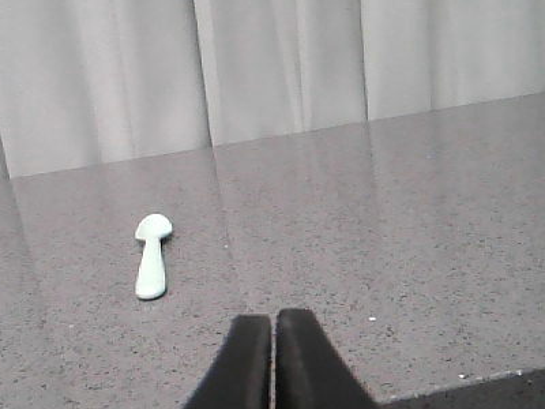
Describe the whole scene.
A pale, mint-white object shaped like a small spoon lies on the left side of a dark grey, speckled surface. Behind the surface is a plain whitish backdrop with vertical folds or seams. Dark, blurry gripper tips show at the bottom edge of the view.
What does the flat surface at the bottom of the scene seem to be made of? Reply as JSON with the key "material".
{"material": "speckled stone or a stone-like material"}
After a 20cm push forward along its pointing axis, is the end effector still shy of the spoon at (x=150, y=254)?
yes
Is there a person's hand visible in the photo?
No, there isn't.
